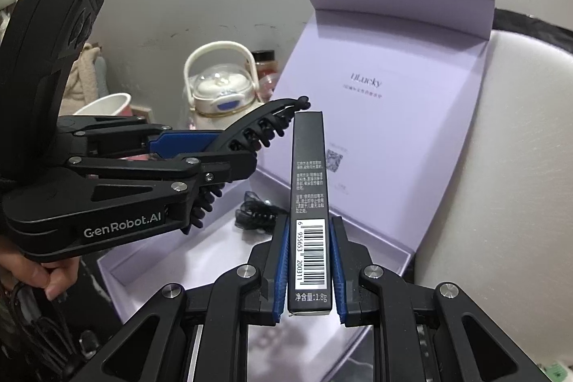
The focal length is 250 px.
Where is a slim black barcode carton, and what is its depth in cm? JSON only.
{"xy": [309, 285], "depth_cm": 9.1}
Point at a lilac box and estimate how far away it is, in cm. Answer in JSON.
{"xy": [390, 55], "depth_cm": 23.3}
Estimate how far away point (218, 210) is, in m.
0.293
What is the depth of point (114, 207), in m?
0.064
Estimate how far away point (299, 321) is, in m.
0.197
